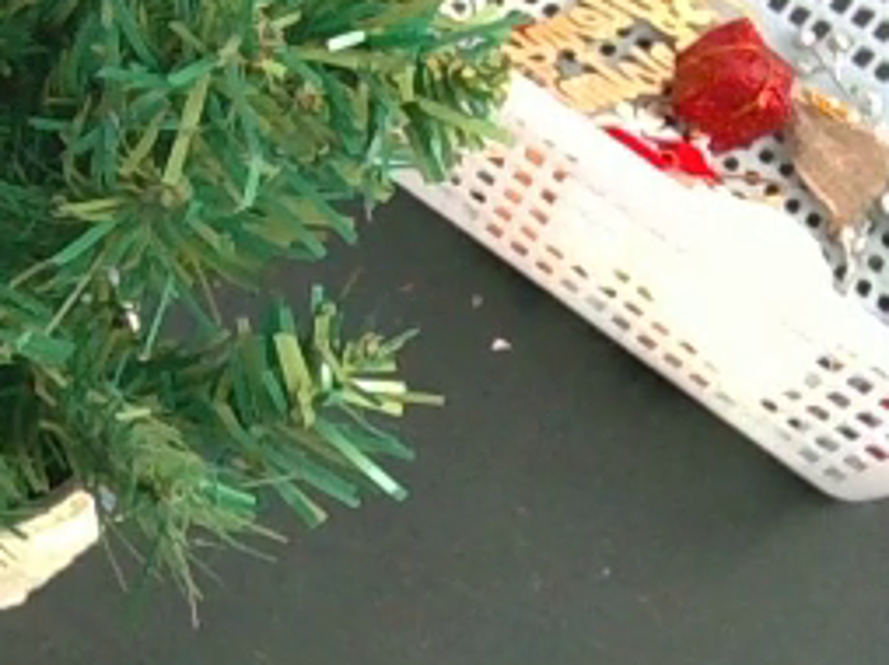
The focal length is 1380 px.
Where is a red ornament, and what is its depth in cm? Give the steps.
Position in the image: (729, 82)
Endpoints: (679, 123), (778, 57)
Size in pixels = sqrt((778 - 679)**2 + (123 - 57)**2) = 119 px
True size ~ 4.6 cm
Depth = focal length * true size / size in pixels = 1380 * 4.6 / 119 = 53.3 cm
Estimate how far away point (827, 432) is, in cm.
43.4
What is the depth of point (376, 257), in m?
0.479
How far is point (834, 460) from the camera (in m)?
0.442
